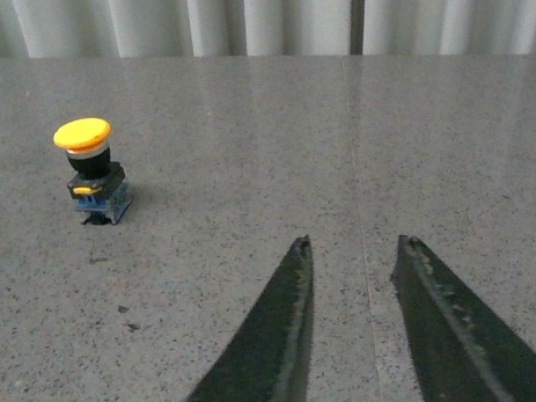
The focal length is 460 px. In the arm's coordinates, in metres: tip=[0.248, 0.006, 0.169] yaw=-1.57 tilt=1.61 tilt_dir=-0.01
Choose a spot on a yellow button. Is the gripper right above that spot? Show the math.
Yellow button: at (90, 167)
Going straight down, the gripper lands: below the picture
Error right in the picture: about -0.163 m
Error up in the picture: about 0.207 m
Picture right, in the arm's axes = (cos(yaw), sin(yaw)) = (cos(-1.57), sin(-1.57)) = (0.001, -1.000)
Picture up, in the arm's axes = (-sin(yaw), cos(yaw)) = (1.000, 0.001)
Move = error right * picture right + error up * picture up = -0.163 * (0.001, -1.000) + 0.207 * (1.000, 0.001) = (0.207, 0.163) m
New position = tip + move = (0.248, 0.006) + (0.207, 0.163) = (0.455, 0.169) m
Distance to move = sqrt(0.207^2 + 0.163^2) = 0.263 m
Lined up (within 0.02 m)? 0.263 >= 0.02, so no
